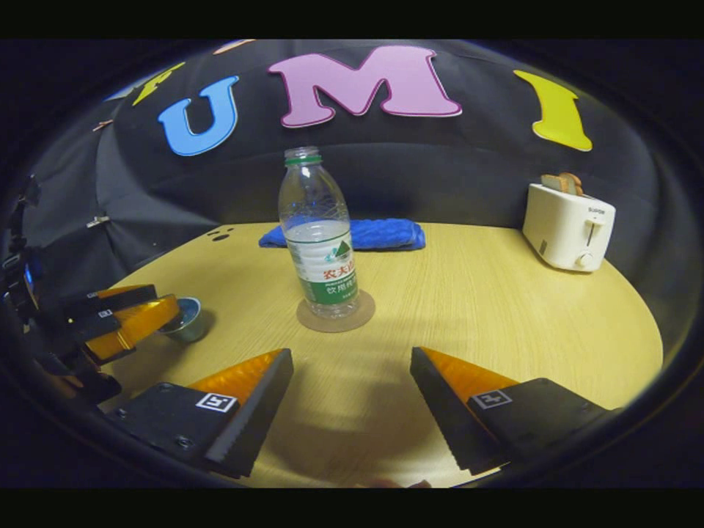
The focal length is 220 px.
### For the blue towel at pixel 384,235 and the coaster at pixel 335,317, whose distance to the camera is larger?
blue towel

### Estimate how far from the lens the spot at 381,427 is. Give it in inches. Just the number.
4.9

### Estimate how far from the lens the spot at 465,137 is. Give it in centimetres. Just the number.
37.1

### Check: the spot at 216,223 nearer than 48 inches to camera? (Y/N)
Y

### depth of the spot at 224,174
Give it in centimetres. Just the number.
55.9

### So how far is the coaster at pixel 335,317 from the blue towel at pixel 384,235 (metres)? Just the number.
0.238

